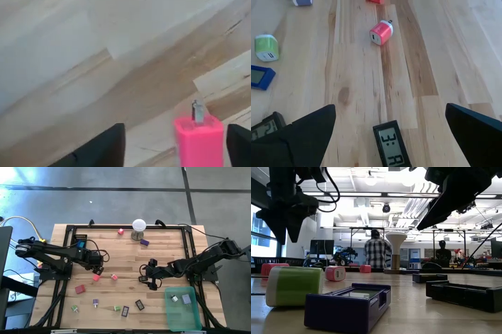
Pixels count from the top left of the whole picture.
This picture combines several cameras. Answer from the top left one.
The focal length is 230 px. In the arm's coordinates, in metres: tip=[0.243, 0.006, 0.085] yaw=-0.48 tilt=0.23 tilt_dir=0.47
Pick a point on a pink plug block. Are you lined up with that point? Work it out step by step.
Pink plug block: at (200, 147)
Spot straight below the gripper: (152, 102)
Error right in the image ≈ 0.031 m
Error up in the image ≈ -0.028 m
Image right, in the arm's axes = (cos(yaw), sin(yaw)) = (cos(-0.48), sin(-0.48)) = (0.887, -0.462)
Image up, in the arm's axes = (-sin(yaw), cos(yaw)) = (0.462, 0.887)
Move = error right × image right + error up × image up = 0.031 × (0.887, -0.462) + (-0.028) × (0.462, 0.887) = (0.015, -0.039) m
Target = tip + move = (0.243, 0.006) + (0.015, -0.039) = (0.258, -0.033) m
Length of the move = √(0.015² + (-0.039)²) = 0.042 m
Lined up (within 0.02 m)? 0.042 ≥ 0.02, so no
